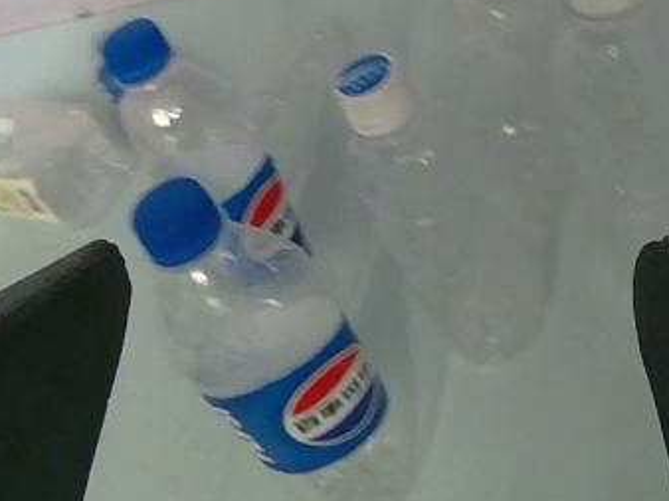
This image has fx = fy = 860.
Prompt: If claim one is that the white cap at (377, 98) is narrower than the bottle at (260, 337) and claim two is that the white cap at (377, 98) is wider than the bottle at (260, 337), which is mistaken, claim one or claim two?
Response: Claim two

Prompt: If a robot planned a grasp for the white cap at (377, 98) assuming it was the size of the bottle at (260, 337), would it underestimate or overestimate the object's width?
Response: Overestimate

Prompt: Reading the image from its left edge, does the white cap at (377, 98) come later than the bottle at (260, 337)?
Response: Yes

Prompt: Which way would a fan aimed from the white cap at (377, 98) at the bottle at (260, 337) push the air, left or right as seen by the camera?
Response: Left

